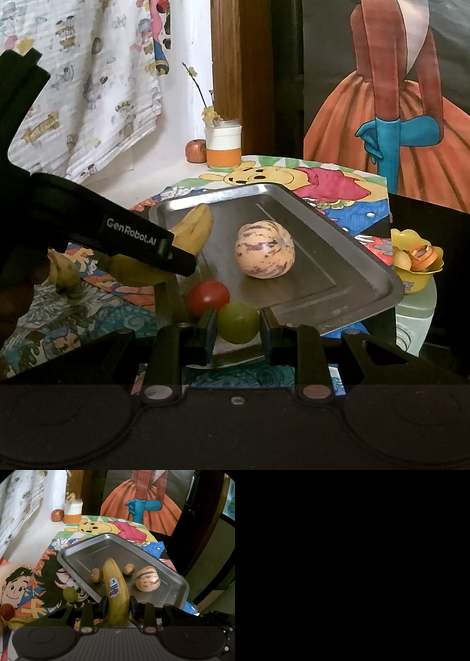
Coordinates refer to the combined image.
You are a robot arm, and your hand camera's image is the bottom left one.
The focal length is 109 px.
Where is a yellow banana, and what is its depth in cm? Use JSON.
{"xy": [115, 586], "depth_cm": 13.7}
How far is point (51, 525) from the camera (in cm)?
37.4
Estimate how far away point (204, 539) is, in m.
0.58
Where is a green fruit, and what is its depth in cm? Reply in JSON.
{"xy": [70, 594], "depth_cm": 16.2}
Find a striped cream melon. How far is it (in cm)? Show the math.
Position in the image: (147, 578)
Endpoints: (141, 568), (151, 591)
Apparent size = √((151 − 141)² + (591 − 568)²) = 25 px
True size ≈ 4.7 cm
Depth = focal length × true size ÷ apparent size = 109 × 4.7 ÷ 25 = 20.5 cm
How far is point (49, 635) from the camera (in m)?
0.05
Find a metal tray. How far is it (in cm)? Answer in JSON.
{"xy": [91, 546], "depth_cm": 29.9}
